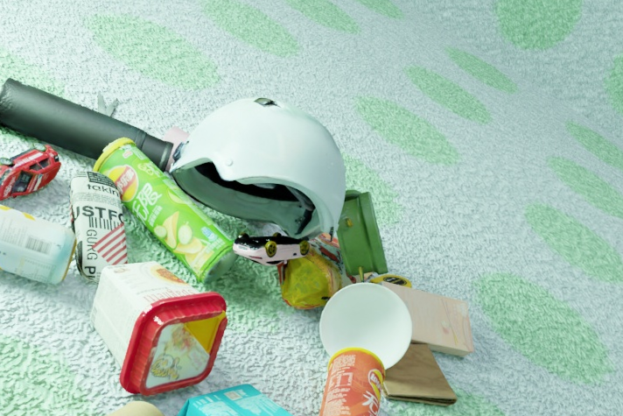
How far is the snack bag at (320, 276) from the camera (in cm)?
116.8
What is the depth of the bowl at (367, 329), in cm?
106.1
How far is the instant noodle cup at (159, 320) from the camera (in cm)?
86.9
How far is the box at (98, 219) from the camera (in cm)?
98.4
